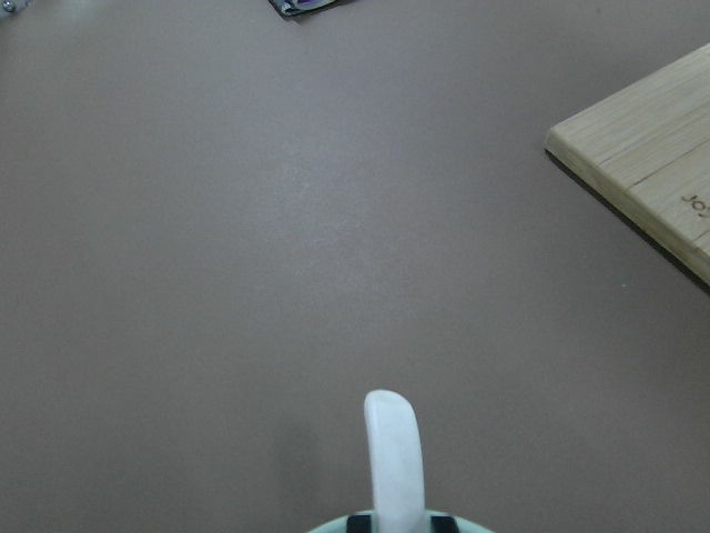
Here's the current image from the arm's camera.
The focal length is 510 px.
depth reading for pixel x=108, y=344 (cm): 27.8
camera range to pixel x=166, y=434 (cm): 24.9
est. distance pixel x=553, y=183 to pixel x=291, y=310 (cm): 17.9
